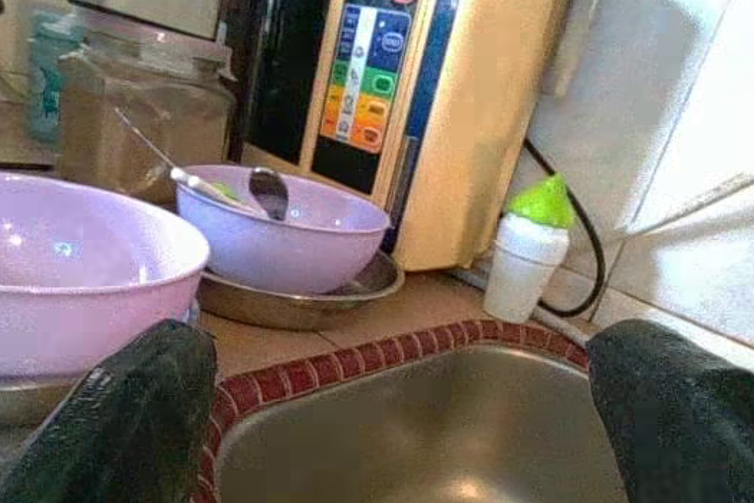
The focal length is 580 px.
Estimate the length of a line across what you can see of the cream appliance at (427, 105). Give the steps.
Physical size: about 24.0 cm
Edges: (254, 78), (528, 122)
Size in the image = sqrt((528 - 254)^2 + (122 - 78)^2) = 278 px
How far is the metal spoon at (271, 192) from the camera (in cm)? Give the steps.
Physical size: about 3.1 cm
Edges: (252, 169), (286, 210)
Size in the image = sqrt((286 - 252)^2 + (210 - 169)^2) = 53 px
Depth = focal length * physical size / size in the image = 580 * 3.1 / 53 = 33.9 cm
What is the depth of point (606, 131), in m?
0.476
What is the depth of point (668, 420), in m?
0.077
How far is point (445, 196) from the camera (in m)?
0.430
